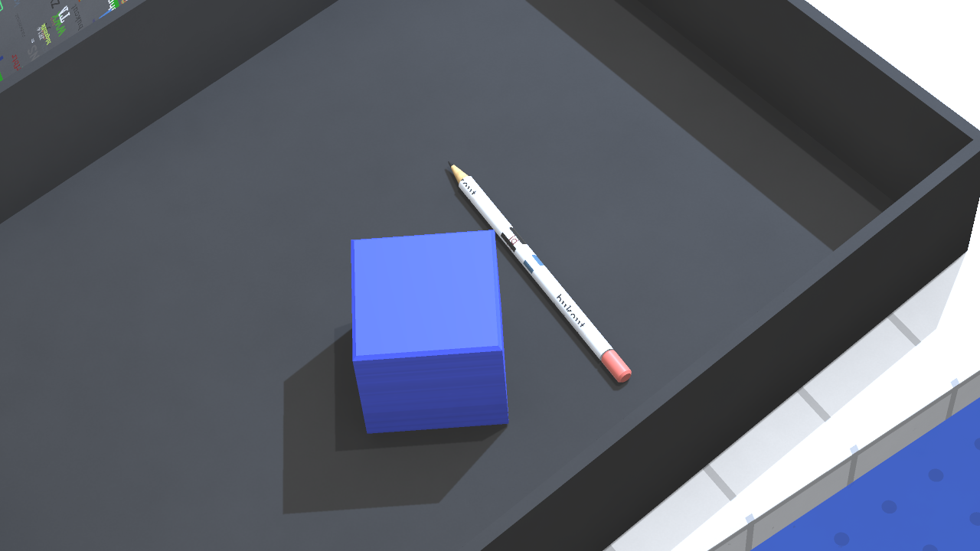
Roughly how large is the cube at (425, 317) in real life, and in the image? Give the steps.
Real size ≈ 7.9 cm
Endpoints: (420, 235), (433, 428)
Size in the image = √((433 - 420)² + (428 - 235)²) = 193 px
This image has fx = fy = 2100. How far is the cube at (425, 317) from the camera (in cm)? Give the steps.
Distance = focal length · real size / size in the image = 2100 · 7.9 / 193 = 86.0 cm
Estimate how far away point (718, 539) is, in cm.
81.8
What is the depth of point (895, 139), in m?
0.871
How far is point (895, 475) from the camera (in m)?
1.811
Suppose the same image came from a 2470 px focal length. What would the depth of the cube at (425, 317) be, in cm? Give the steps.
Distance = focal length · real size / size in the image = 2470 · 7.9 / 193 = 101.1 cm
